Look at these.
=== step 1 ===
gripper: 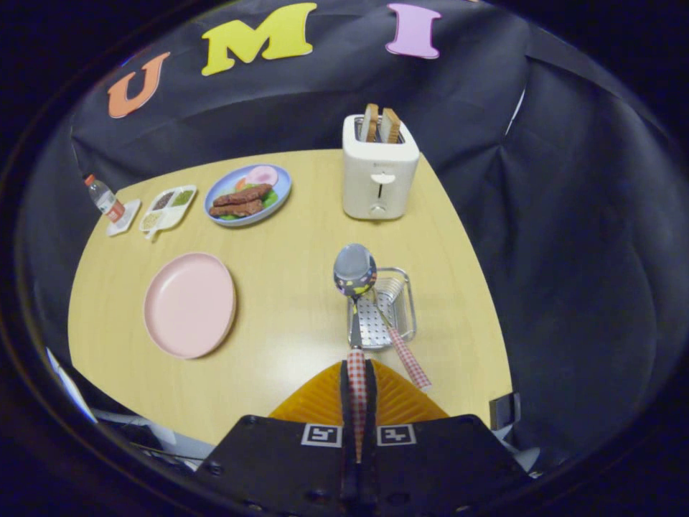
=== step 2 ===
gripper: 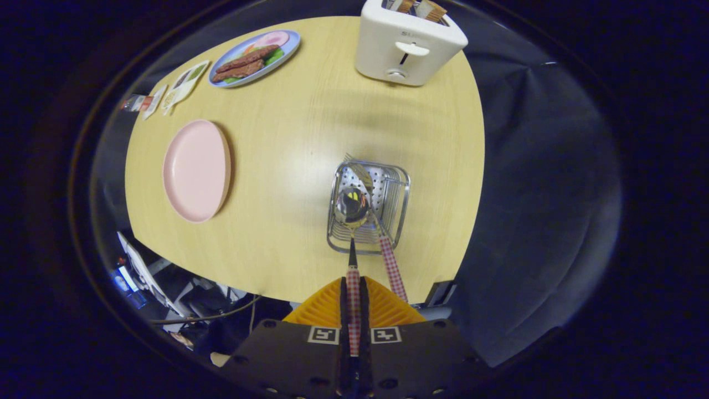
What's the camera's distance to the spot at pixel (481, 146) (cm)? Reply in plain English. From the lens, the spot at pixel (481, 146) is about 27 cm away.
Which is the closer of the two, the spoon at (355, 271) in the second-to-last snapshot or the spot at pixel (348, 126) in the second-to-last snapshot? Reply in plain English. Comparing the spoon at (355, 271) in the second-to-last snapshot with the spot at pixel (348, 126) in the second-to-last snapshot, the nearer to the camera is the spoon at (355, 271) in the second-to-last snapshot.
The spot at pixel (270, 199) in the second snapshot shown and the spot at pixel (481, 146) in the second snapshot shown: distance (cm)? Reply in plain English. The distance from the spot at pixel (270, 199) in the second snapshot shown to the spot at pixel (481, 146) in the second snapshot shown is 41 cm.
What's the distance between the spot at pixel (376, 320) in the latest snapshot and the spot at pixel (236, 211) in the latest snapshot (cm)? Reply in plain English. The segment joining the spot at pixel (376, 320) in the latest snapshot and the spot at pixel (236, 211) in the latest snapshot has a length of 29 cm.
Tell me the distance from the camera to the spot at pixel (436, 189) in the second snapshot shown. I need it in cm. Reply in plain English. Measured from the camera, the spot at pixel (436, 189) in the second snapshot shown is 29 cm away.
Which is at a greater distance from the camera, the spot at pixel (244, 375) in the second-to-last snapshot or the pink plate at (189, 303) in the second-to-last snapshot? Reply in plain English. Seen from the camera, of the spot at pixel (244, 375) in the second-to-last snapshot and the pink plate at (189, 303) in the second-to-last snapshot the further one is the pink plate at (189, 303) in the second-to-last snapshot.
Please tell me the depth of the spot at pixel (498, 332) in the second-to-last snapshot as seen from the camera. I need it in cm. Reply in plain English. The range from the camera to the spot at pixel (498, 332) in the second-to-last snapshot is 31 cm.
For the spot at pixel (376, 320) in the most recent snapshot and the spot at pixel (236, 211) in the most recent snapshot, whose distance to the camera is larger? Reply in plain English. In terms of distance to the camera, between the spot at pixel (376, 320) in the most recent snapshot and the spot at pixel (236, 211) in the most recent snapshot the larger belongs to the spot at pixel (236, 211) in the most recent snapshot.
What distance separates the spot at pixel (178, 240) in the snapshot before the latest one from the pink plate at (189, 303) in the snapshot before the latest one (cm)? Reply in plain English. Measured point to point, the spot at pixel (178, 240) in the snapshot before the latest one and the pink plate at (189, 303) in the snapshot before the latest one are 19 cm apart.
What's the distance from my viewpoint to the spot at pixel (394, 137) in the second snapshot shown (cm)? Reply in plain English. The spot at pixel (394, 137) in the second snapshot shown lies at roughly 26 cm from the camera.
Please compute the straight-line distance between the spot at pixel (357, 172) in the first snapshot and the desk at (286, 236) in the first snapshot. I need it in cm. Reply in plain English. Measured in 3D, the distance from the spot at pixel (357, 172) in the first snapshot to the desk at (286, 236) in the first snapshot is 19 cm.
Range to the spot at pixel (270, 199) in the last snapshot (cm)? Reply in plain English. The spot at pixel (270, 199) in the last snapshot sits 26 cm from the camera.
